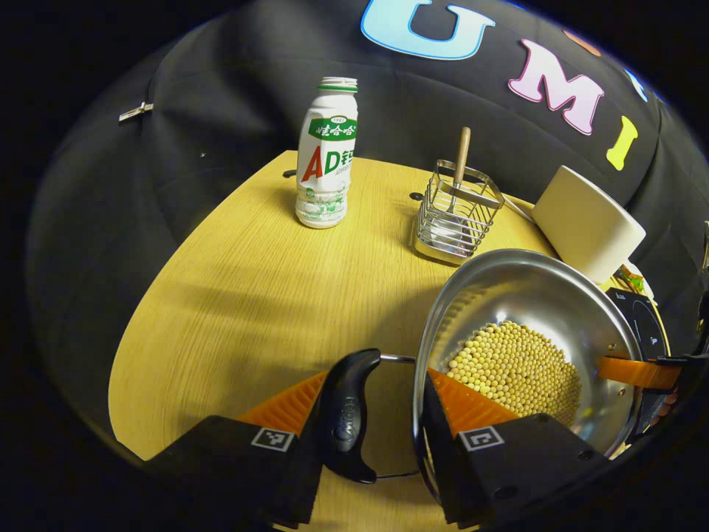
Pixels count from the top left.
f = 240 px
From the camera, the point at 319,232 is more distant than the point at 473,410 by 19 centimetres.
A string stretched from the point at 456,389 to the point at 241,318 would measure 17 centimetres.
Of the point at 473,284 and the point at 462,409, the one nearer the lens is the point at 462,409.
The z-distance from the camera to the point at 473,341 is 19 centimetres.
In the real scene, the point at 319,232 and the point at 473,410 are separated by 25 centimetres, point to point.
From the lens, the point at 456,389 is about 10 centimetres away.
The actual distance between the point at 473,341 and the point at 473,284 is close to 6 centimetres.
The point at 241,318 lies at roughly 18 centimetres from the camera.
